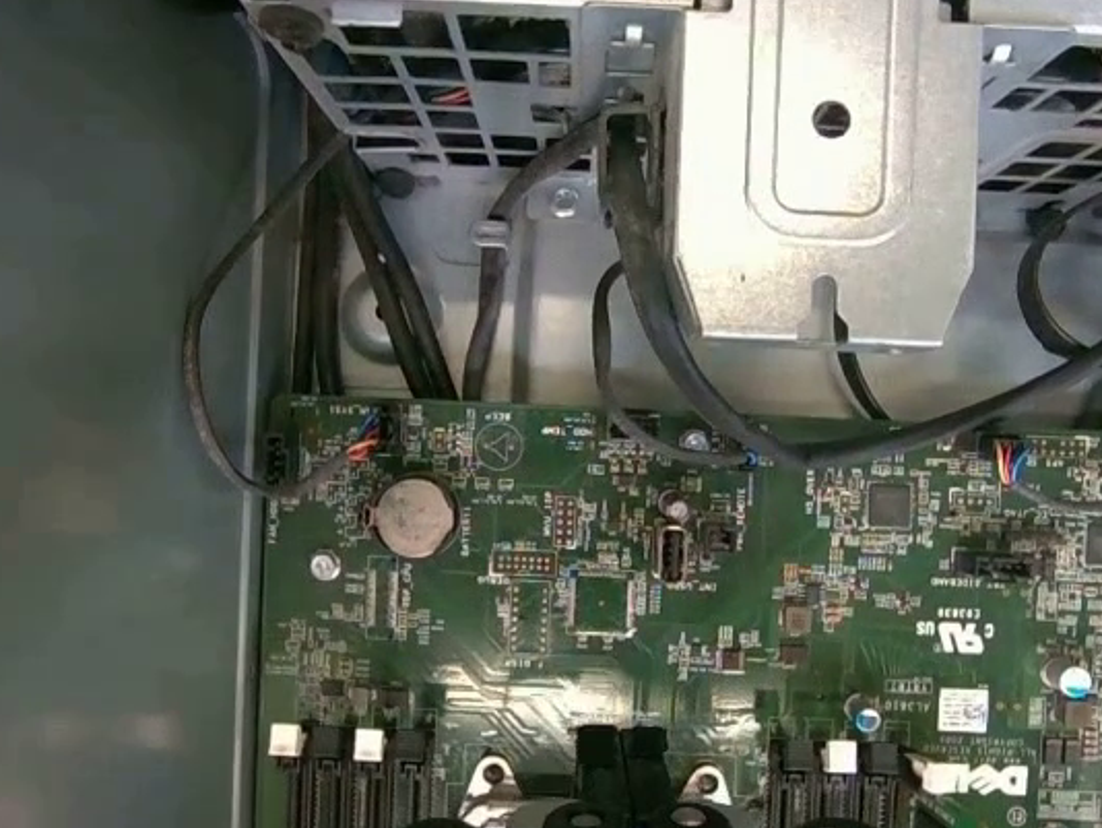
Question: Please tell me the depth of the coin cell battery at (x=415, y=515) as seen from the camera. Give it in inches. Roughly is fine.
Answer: roughly 8 in

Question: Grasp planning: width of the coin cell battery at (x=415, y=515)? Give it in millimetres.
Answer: roughly 22 mm

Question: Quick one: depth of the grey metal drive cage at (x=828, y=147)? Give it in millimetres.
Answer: roughly 130 mm

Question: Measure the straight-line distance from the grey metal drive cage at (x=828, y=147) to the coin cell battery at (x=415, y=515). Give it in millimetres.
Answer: roughly 129 mm

